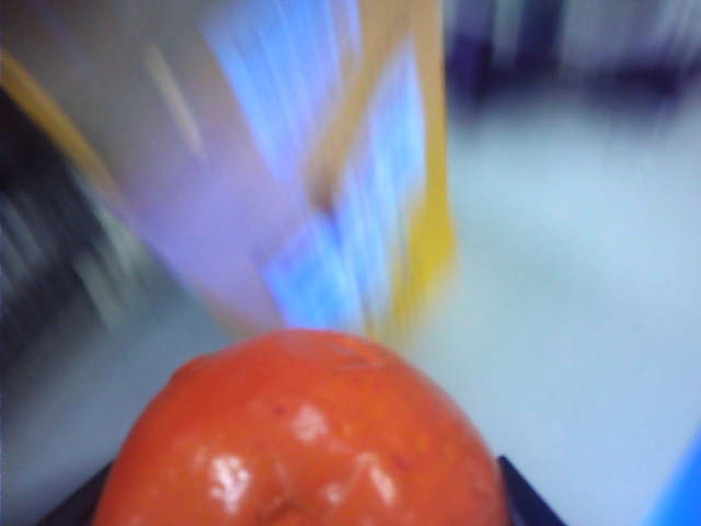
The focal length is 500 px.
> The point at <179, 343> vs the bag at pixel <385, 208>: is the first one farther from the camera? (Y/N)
Y.
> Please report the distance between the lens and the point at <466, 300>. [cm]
The depth is 40.2 centimeters.
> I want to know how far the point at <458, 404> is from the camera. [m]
Looks like 0.367 meters.
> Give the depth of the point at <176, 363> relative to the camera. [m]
I'd estimate 0.445 meters.
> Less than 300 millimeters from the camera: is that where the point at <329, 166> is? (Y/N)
Y.
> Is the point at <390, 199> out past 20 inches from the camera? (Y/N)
N.
